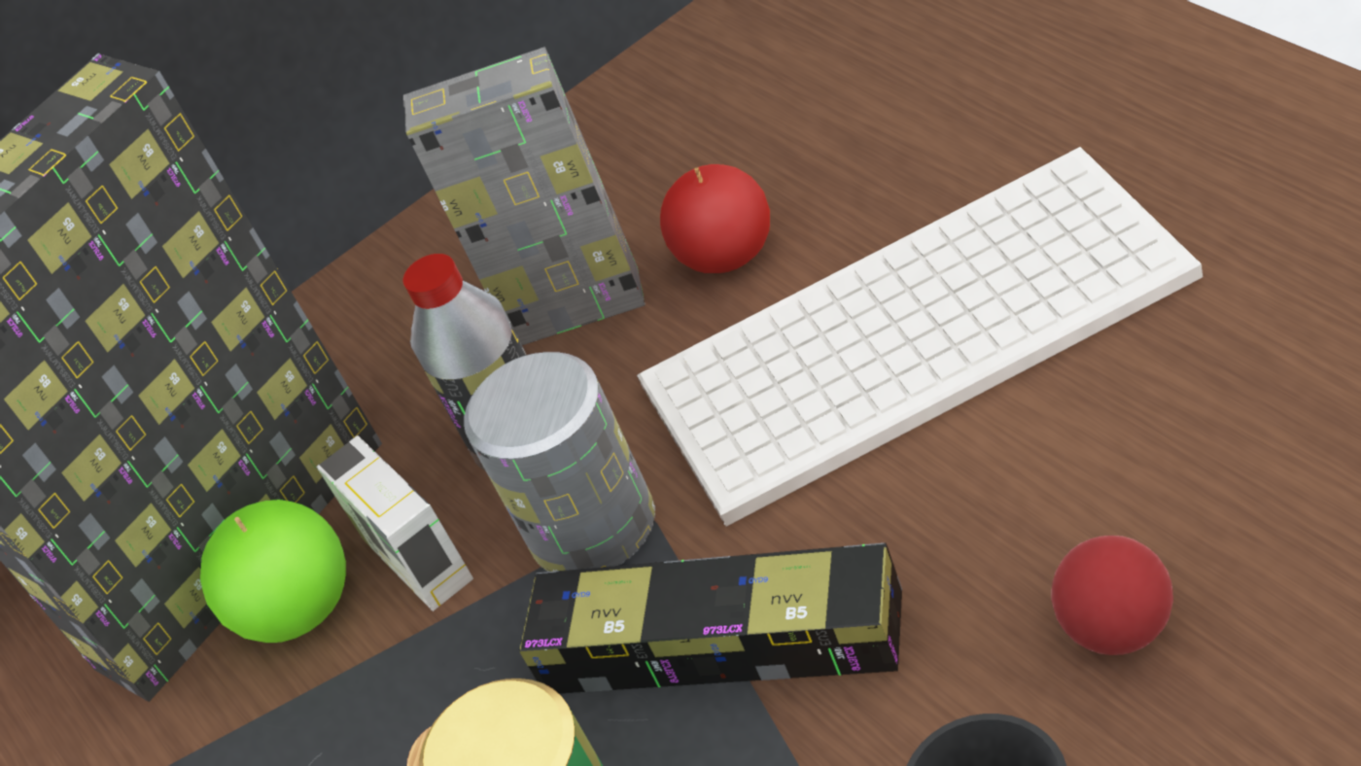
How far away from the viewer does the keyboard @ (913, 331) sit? about 1107 millimetres
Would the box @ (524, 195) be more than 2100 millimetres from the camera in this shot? no
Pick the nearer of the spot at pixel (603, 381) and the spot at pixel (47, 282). the spot at pixel (47, 282)
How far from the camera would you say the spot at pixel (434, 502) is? about 1149 millimetres
